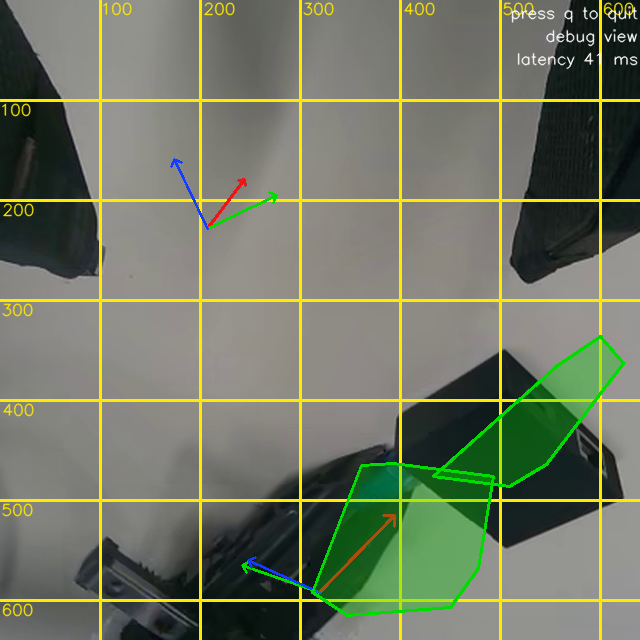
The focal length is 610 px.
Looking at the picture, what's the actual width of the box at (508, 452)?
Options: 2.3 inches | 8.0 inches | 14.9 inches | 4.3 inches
2.3 inches
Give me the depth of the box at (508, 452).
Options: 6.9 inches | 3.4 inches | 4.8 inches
6.9 inches
